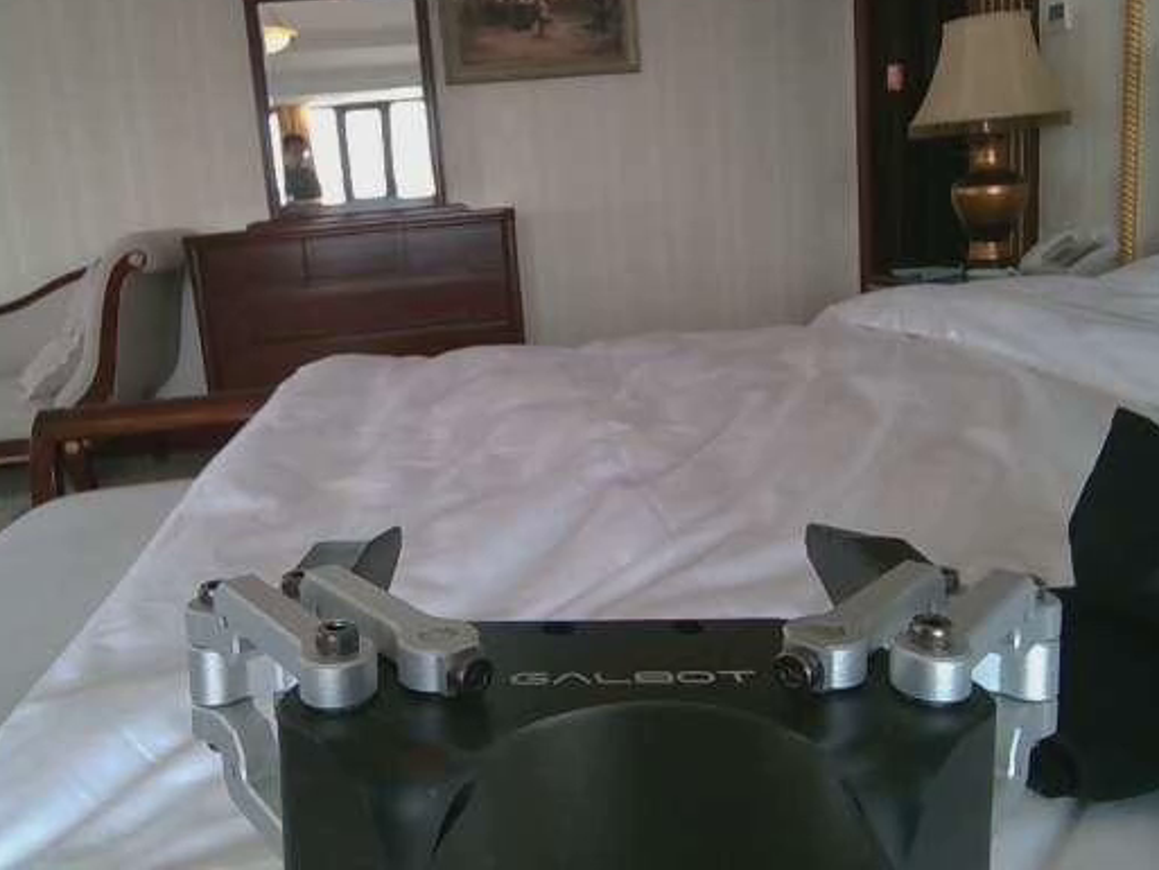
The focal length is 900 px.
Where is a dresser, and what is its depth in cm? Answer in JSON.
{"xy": [294, 294], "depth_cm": 317.6}
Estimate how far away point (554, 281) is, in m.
3.805
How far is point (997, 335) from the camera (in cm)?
139.4
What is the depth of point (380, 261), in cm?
320.6
